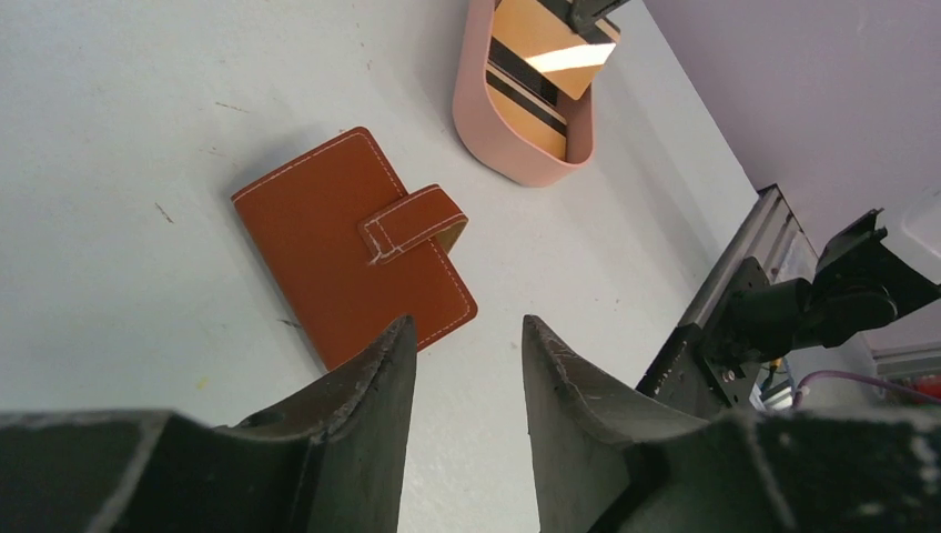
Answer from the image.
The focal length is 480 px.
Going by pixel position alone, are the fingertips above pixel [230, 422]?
Yes.

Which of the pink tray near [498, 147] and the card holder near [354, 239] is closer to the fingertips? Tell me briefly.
the card holder

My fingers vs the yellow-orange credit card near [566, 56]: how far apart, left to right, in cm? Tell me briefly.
6.9 cm to the right.

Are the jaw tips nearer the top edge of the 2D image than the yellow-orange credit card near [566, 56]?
No.

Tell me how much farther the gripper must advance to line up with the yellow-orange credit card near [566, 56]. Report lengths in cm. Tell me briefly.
About 25.2 cm.

